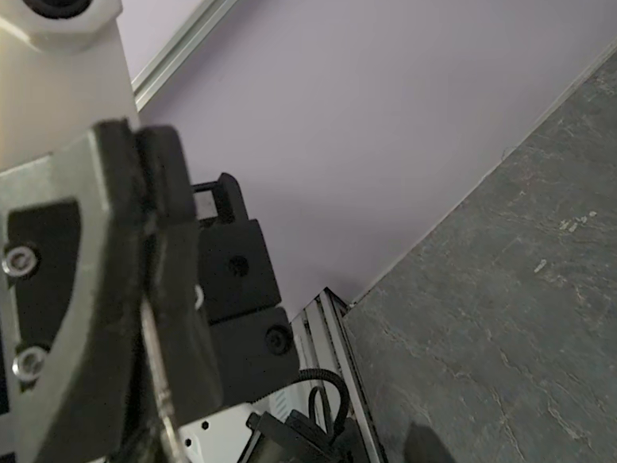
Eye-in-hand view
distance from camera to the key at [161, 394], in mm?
90 mm
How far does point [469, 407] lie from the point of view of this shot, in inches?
21 in
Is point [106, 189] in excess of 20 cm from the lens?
no
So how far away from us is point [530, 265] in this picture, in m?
0.56 m
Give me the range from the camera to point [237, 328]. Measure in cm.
15 cm
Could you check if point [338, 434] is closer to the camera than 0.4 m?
no
